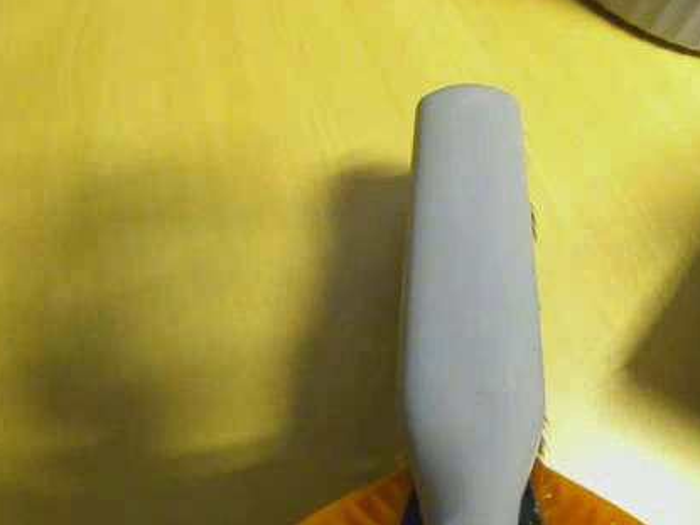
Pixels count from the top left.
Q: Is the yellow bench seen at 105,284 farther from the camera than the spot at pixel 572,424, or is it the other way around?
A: the yellow bench seen at 105,284
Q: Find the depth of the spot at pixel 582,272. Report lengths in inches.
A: 8.9 in
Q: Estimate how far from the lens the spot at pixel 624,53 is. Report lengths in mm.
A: 277 mm
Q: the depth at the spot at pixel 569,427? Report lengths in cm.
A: 20.2 cm
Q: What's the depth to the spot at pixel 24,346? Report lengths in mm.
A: 223 mm
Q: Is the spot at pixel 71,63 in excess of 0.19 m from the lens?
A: yes
